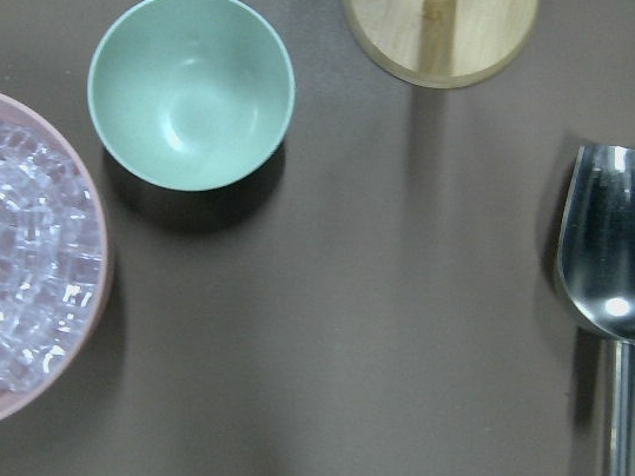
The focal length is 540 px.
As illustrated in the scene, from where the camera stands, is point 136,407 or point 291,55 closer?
point 136,407

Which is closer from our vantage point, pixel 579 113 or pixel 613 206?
pixel 613 206

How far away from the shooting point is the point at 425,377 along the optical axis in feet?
1.301

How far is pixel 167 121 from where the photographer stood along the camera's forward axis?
0.398 metres

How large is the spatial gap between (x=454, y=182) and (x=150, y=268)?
0.233 meters

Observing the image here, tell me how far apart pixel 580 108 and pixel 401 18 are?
0.151m

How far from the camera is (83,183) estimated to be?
0.336 meters

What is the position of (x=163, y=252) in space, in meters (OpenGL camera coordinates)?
(-0.113, -0.011, -0.395)

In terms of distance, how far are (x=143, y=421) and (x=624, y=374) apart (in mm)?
325

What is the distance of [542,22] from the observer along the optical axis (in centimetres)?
42.1

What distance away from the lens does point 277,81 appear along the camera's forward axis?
1.206 feet

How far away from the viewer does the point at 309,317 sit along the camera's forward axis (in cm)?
39.6

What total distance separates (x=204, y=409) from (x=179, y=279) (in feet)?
0.309

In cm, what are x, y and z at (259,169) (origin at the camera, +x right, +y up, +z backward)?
(-4.3, 5.1, -40.3)

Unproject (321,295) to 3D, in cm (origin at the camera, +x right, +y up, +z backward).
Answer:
(0.2, -4.2, -39.8)

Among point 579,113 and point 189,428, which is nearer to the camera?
point 189,428

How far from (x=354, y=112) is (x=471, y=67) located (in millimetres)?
93

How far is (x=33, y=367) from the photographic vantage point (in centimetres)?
33.1

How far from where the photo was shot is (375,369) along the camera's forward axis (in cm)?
39.5

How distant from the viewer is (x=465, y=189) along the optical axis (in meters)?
0.408

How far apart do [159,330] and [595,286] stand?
0.999ft
